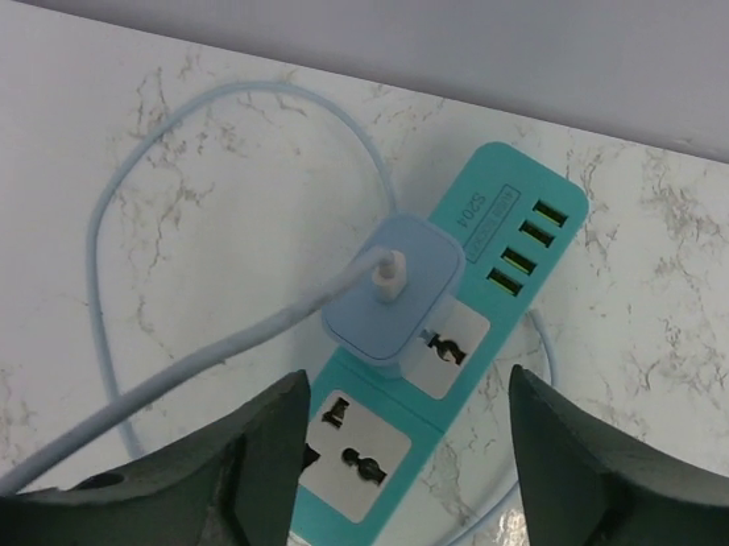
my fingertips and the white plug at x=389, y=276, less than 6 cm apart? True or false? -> true
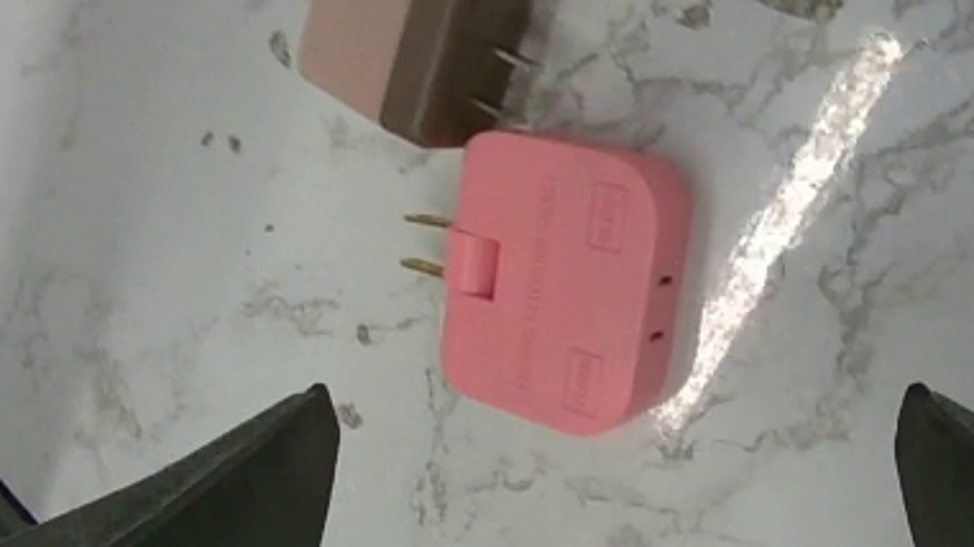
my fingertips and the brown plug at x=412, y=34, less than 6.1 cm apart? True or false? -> false
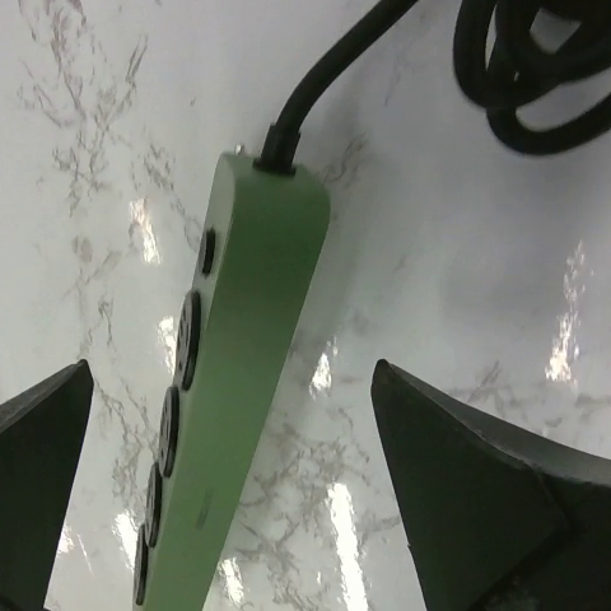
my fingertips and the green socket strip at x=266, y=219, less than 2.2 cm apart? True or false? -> false
